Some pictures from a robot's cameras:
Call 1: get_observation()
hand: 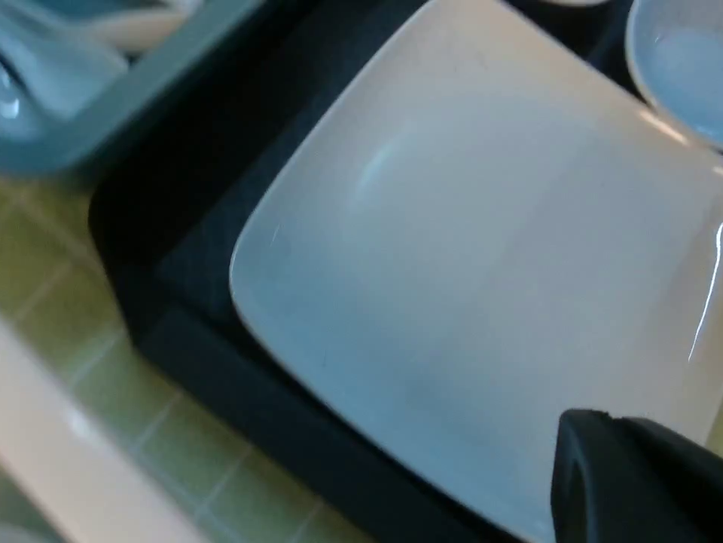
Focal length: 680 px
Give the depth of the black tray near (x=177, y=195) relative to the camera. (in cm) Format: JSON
{"answer_cm": 33.7}

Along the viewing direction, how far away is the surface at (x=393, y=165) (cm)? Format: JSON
{"answer_cm": 35.7}

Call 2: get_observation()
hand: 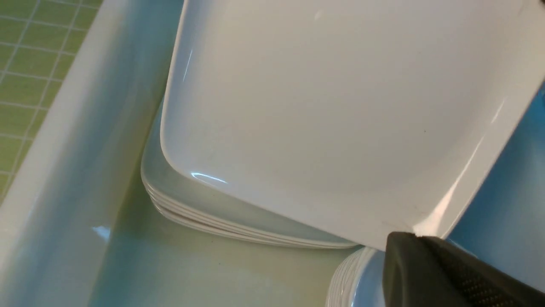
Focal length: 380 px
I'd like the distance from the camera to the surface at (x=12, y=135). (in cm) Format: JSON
{"answer_cm": 41.3}

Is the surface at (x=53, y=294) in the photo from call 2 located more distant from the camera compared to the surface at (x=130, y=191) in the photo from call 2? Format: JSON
{"answer": false}

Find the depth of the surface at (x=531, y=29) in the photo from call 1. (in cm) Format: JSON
{"answer_cm": 38.7}

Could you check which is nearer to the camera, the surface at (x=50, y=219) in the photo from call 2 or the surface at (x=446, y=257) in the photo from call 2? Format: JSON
{"answer": "surface at (x=446, y=257) in the photo from call 2"}

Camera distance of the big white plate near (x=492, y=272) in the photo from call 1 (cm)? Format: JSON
{"answer_cm": 34.9}

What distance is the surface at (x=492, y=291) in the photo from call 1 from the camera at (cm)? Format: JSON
{"answer_cm": 34.5}

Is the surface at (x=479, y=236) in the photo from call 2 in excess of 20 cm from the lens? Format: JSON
{"answer": true}

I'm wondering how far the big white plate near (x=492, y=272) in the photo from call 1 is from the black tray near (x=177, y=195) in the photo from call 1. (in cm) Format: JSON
{"answer_cm": 16.3}

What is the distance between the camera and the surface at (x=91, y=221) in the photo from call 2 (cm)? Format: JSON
{"answer_cm": 32.4}

